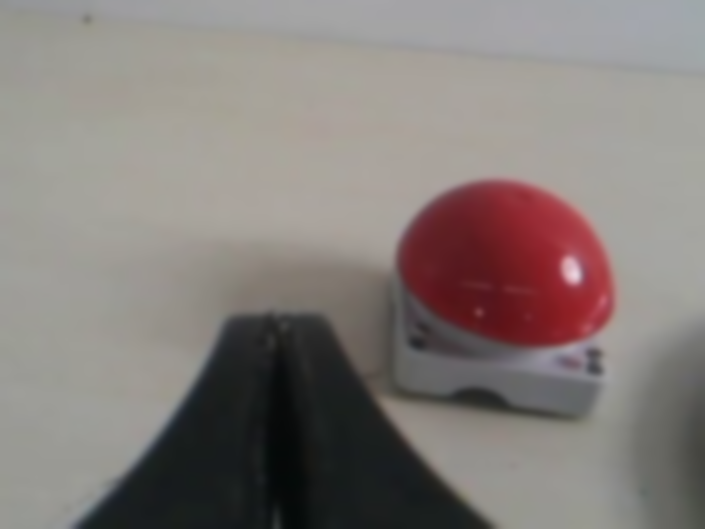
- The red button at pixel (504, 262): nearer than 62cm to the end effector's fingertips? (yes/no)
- Yes
